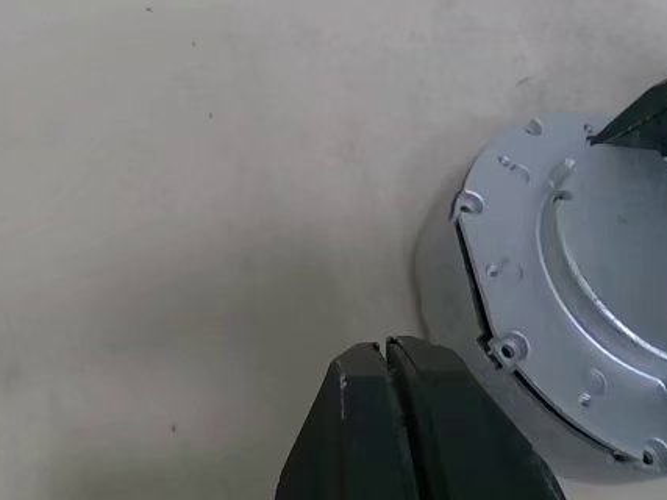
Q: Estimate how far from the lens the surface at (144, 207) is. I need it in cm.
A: 14.6
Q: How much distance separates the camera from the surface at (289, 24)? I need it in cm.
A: 18.6
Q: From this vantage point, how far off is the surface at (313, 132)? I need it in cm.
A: 17.2
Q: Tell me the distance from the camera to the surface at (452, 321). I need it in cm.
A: 14.3
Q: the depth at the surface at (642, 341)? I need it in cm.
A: 12.8
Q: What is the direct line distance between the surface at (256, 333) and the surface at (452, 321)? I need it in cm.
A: 4.5
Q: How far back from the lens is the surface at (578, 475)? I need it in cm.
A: 14.7
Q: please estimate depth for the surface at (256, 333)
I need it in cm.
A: 14.2
